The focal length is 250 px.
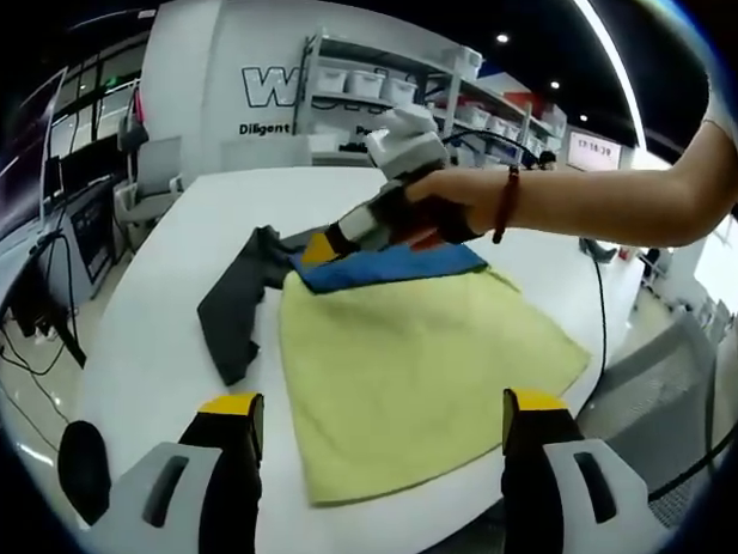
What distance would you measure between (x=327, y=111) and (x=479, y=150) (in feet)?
7.700

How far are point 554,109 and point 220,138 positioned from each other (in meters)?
5.556

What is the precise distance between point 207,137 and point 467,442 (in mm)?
2815

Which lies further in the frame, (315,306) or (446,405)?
(315,306)

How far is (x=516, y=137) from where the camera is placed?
2785mm

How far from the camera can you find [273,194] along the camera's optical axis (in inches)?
24.99

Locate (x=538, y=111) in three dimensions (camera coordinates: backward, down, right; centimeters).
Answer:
(-320.2, -312.7, 317.2)

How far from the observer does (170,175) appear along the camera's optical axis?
147.0 cm

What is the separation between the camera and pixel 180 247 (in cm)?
35.7

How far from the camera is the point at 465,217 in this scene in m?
0.218

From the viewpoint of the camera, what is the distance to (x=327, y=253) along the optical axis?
0.833ft

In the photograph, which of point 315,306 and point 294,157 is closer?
point 315,306

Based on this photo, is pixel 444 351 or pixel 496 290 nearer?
pixel 444 351

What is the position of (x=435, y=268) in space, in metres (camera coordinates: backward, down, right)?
(-0.385, -0.013, 0.104)

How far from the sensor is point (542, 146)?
311.2 cm

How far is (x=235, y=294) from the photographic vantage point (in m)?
0.252

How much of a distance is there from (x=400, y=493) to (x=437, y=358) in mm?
140

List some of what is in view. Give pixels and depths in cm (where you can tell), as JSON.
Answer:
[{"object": "white table", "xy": [152, 329]}, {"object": "cable", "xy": [602, 304]}, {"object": "blue panel", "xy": [385, 267], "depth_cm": 36.7}, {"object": "grey sleeve", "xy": [233, 311], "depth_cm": 23.3}, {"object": "large yellow panel", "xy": [415, 365], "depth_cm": 22.9}]
